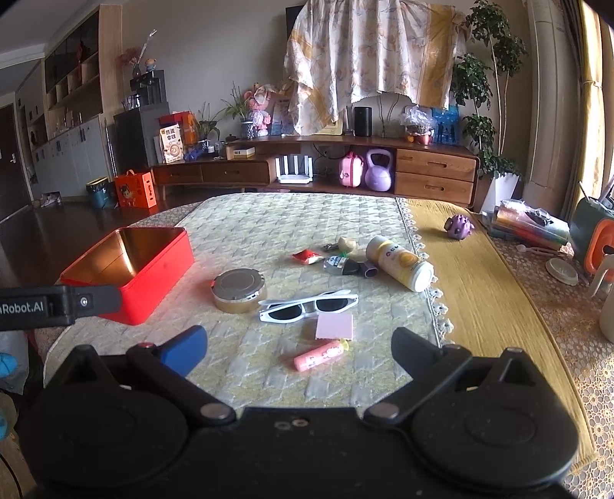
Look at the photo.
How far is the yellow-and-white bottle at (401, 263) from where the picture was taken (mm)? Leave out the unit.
381
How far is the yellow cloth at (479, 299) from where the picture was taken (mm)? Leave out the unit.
357
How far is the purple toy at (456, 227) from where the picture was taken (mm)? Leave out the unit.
491
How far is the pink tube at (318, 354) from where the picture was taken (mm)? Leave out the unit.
284
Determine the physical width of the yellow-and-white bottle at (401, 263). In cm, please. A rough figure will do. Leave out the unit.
4
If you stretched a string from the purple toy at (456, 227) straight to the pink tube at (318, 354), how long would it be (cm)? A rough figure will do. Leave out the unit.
38
